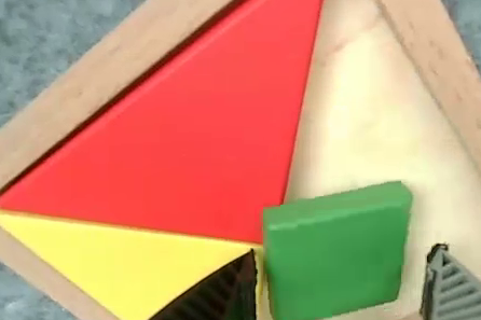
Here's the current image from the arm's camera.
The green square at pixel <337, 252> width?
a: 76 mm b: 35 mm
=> b
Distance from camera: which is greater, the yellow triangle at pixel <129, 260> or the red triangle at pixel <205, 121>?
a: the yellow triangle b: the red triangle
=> a
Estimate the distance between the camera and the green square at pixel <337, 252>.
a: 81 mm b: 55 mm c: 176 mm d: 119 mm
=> d
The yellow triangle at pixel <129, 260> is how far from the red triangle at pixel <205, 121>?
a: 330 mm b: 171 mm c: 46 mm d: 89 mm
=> c
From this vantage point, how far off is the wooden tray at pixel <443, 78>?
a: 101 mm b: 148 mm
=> a
